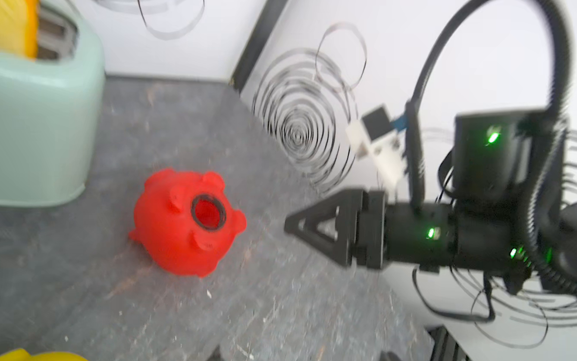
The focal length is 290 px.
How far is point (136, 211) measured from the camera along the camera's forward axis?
325mm

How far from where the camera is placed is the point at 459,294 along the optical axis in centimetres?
56.0

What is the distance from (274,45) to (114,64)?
341 mm

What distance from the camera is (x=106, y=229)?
13.92 inches

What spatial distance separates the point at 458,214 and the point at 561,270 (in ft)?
0.240

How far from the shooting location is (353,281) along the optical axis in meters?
0.530

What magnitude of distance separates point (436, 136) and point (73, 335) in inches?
23.05

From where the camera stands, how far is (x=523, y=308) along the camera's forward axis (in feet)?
1.634

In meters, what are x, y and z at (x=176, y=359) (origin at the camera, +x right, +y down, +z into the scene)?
(-0.119, 0.179, 0.305)

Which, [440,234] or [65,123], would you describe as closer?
[440,234]

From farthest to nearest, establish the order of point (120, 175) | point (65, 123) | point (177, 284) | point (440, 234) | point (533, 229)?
point (120, 175)
point (177, 284)
point (65, 123)
point (440, 234)
point (533, 229)

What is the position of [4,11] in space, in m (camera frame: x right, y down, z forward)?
(-0.202, -0.112, 0.224)

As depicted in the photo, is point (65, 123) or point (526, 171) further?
point (65, 123)

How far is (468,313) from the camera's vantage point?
55.5 cm

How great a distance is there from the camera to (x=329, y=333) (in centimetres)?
42.8

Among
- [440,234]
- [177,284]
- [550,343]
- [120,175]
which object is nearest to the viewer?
[440,234]

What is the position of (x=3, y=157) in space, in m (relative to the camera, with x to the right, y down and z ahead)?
(-0.248, -0.018, 0.266)

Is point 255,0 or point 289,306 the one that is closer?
point 289,306

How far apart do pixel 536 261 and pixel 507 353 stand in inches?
19.20

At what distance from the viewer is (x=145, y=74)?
596 millimetres

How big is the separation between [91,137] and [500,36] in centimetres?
58.3

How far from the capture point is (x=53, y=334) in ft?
0.879

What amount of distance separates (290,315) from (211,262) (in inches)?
6.15
